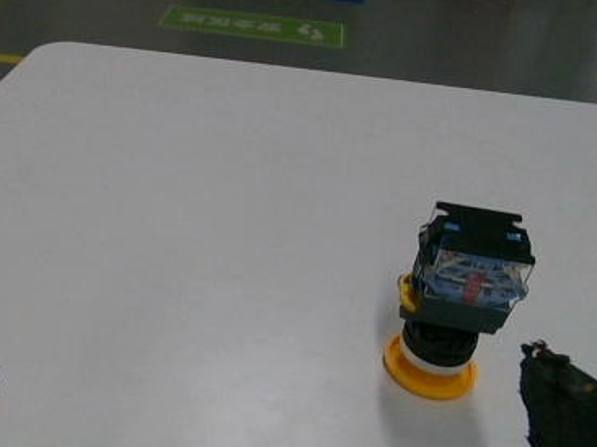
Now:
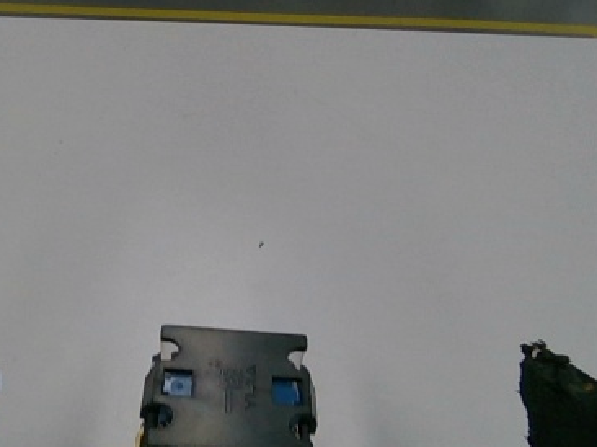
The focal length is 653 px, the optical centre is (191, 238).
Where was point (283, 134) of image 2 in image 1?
[437, 155]
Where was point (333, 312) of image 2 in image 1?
hidden
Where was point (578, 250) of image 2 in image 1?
out of view
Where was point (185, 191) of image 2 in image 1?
[366, 183]
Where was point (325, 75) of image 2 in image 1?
[466, 120]
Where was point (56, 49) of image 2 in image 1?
[248, 82]
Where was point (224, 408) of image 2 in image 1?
[478, 237]
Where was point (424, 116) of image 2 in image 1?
[550, 155]
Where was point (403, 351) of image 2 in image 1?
[545, 297]
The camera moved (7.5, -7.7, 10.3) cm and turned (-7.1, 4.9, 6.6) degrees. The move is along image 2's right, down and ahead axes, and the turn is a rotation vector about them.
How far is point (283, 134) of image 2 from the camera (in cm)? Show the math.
Same point in image 1: (437, 155)
Lens distortion: small
Corrected for the turn = (437, 155) rotated by (7.1, -4.9, -6.6) degrees = (365, 50)
Parallax in y = 50 - 134 = -84 px
Pixels from centre = 50 - 238 = -188 px
Depth = (focal length * move down - pixels from centre * move ahead) / parallax = (653 * (-7.7) - (-188) * 10.3) / (-84) = (-5028.1 - (-1936.4)) / (-84) = -3091.7 / (-84) = 36.8 cm
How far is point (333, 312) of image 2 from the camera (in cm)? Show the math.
Same point in image 1: hidden, so can't triangulate
Estimated depth ~ 27.3 cm
